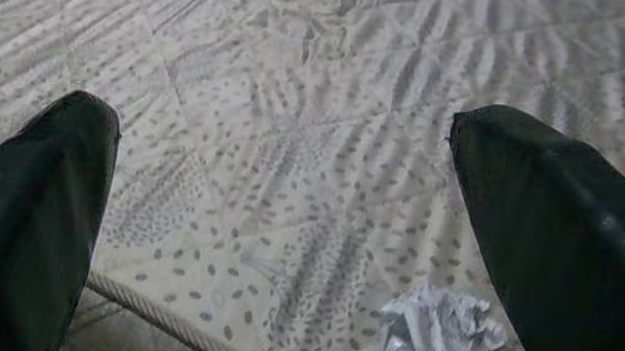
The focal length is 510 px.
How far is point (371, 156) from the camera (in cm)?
46.2
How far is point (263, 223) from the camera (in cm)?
40.6
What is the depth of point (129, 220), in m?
0.408
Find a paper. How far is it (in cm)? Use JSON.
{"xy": [442, 334], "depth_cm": 33.1}
